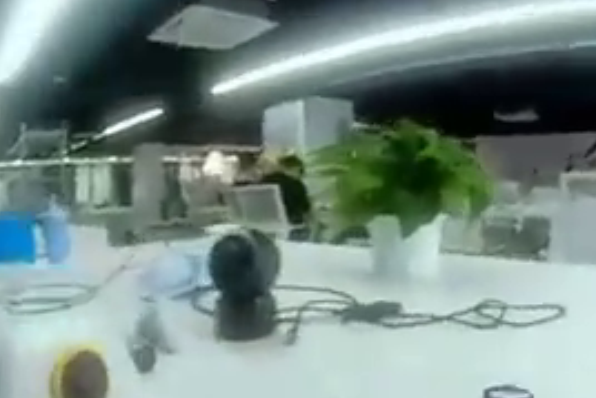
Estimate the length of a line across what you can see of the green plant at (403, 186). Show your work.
Real size: about 20.0 cm
Endpoints: (387, 128), (416, 228)
Apparent size = sqrt((416 - 387)^2 + (228 - 128)^2) = 104 px
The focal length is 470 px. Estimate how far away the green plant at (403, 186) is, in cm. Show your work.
Depth = focal length * real size / apparent size = 470 * 20.0 / 104 = 90.4 cm
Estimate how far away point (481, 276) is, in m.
0.975
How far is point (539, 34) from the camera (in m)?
3.892
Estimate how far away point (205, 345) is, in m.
0.553
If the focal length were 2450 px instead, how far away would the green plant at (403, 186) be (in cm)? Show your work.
Depth = focal length * real size / apparent size = 2450 * 20.0 / 104 = 471.2 cm
